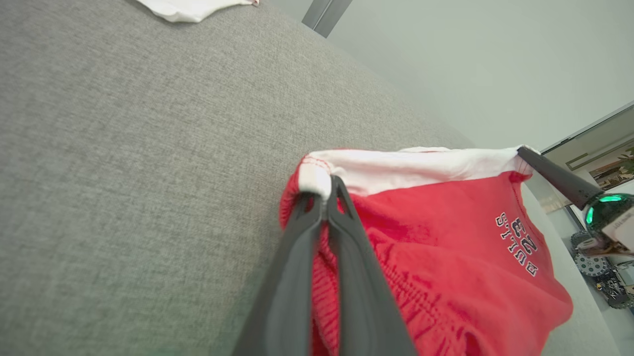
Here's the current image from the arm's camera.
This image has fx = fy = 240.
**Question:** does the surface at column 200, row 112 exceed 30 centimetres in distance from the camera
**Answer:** no

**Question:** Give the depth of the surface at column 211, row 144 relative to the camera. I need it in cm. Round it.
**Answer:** 12

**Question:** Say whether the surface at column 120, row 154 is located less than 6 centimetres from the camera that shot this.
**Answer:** no

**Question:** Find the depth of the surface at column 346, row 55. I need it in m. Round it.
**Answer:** 0.31

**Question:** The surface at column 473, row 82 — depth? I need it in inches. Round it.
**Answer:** 27

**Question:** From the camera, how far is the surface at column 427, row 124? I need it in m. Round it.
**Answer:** 0.33

